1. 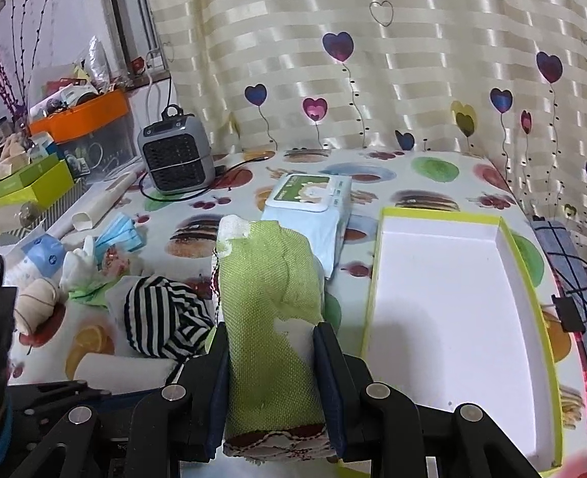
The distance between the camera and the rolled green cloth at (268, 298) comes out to 11.4 cm.
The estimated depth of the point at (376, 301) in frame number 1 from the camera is 27.9 cm.
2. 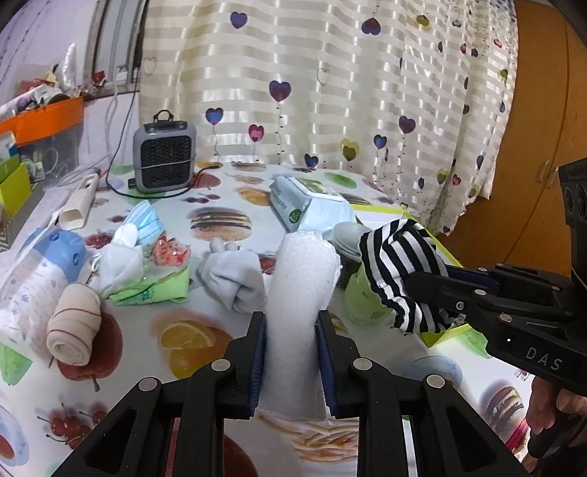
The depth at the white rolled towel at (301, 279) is 11.8 cm.
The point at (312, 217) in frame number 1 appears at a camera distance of 29.9 cm.
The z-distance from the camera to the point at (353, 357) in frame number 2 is 8.0 cm.
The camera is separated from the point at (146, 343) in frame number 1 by 23.1 cm.
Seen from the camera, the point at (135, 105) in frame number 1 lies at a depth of 73.8 cm.
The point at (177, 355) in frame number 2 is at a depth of 17.7 cm.
